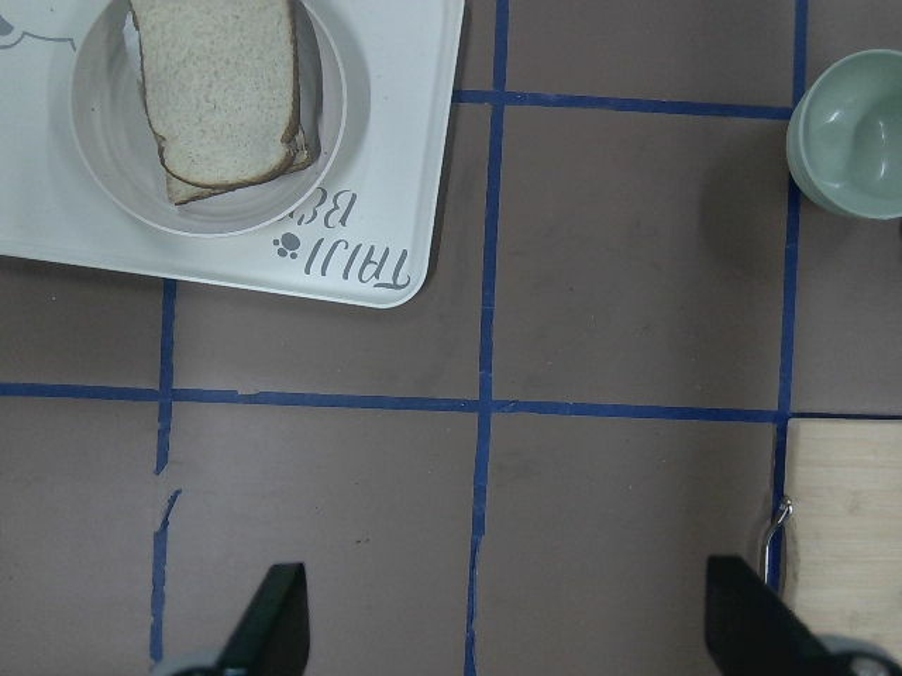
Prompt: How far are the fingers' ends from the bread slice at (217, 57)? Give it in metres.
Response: The fingertips are 0.420 m from the bread slice at (217, 57).

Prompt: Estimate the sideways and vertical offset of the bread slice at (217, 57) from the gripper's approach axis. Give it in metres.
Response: Aligning the claw with the bread slice at (217, 57) in the tool frame takes 0.175 m left and 0.217 m up.

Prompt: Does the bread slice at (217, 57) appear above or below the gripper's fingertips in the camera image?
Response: In the camera image, the bread slice at (217, 57) is above the gripper's fingertips.

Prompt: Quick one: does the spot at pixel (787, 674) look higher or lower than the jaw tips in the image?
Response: In the image, the spot at pixel (787, 674) appears lower than the jaw tips.

